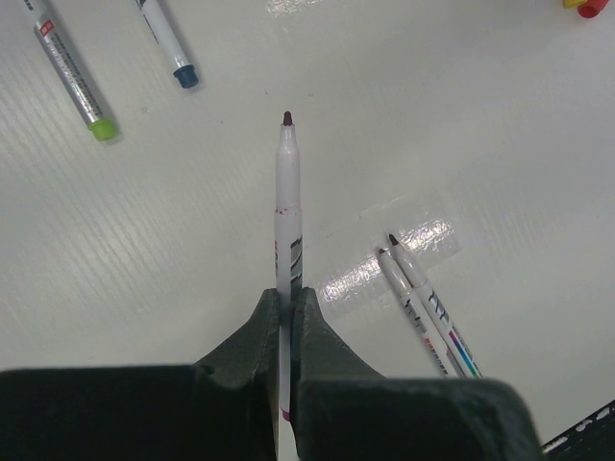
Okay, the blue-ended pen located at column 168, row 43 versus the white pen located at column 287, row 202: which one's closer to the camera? The white pen, I think.
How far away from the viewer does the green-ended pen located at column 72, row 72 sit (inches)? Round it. 7 in from the camera.
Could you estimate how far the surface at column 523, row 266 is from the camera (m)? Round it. Somewhere near 0.24 m.
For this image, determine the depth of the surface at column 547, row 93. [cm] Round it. 23 cm, roughly.
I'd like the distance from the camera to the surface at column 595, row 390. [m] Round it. It's roughly 0.27 m from the lens.
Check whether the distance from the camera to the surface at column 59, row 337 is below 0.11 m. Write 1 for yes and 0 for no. 0
